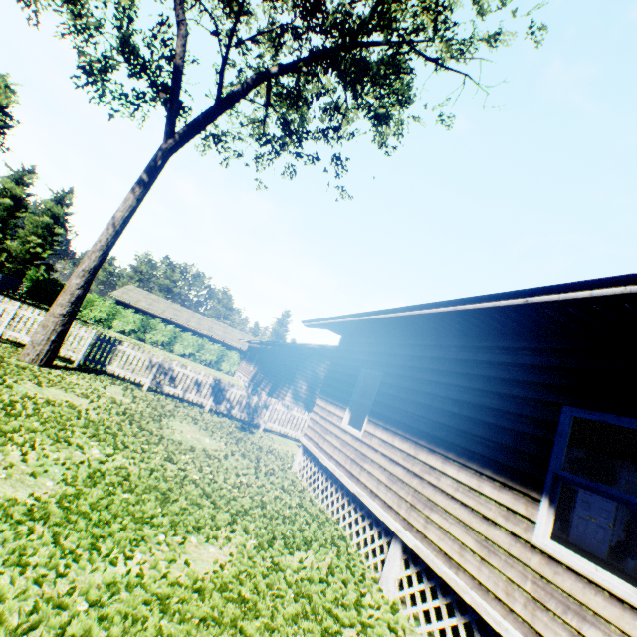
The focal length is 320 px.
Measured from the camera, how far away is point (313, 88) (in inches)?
712

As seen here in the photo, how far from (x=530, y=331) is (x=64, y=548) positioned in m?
6.23

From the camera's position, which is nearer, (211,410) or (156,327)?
(211,410)

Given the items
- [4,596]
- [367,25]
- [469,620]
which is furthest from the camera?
[367,25]

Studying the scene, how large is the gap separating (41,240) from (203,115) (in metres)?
32.2

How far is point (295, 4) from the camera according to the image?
1235 cm

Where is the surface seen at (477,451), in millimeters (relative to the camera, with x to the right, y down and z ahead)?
(2317, 1939, 4648)

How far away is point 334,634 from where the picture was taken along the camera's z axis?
367cm

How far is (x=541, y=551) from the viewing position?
3.49 m

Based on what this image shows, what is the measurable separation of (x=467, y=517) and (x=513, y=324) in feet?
8.99

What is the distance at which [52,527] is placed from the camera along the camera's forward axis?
11.6 feet

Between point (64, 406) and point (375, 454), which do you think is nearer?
point (375, 454)

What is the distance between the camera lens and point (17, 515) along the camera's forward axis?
138 inches

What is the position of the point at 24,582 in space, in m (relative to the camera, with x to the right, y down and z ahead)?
(-2.64, 2.37, 2.86)

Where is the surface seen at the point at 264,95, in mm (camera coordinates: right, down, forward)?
(-2972, -12244, 17453)

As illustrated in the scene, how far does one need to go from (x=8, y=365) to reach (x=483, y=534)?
1140 centimetres

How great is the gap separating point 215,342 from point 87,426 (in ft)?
115

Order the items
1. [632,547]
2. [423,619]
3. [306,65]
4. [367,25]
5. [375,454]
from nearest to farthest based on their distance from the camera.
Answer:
[423,619] < [375,454] < [632,547] < [367,25] < [306,65]

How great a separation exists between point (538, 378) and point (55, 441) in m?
7.64

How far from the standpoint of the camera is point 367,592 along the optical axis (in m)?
4.84

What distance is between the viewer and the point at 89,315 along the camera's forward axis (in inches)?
1313

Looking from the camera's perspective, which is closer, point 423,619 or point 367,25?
point 423,619

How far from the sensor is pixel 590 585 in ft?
10.0
